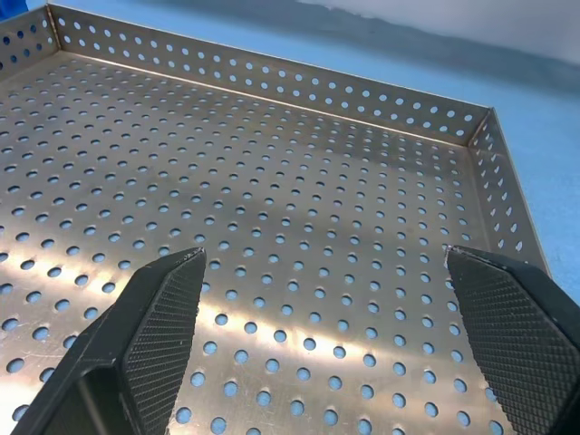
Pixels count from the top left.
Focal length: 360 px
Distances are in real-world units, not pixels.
How far apart, point to point, are pixel (329,249) and pixel (184,340)? Reply in plain English.
My estimate is 16.1 centimetres.
Please identify which of pixel (184,340) and pixel (242,155) is nearest the camera. Reply in plain English.
Pixel (184,340) is nearer the lens.
How long would a straight line from pixel (273,121) to pixel (257,346) be? Reply in plain English.
roughly 21.2 centimetres
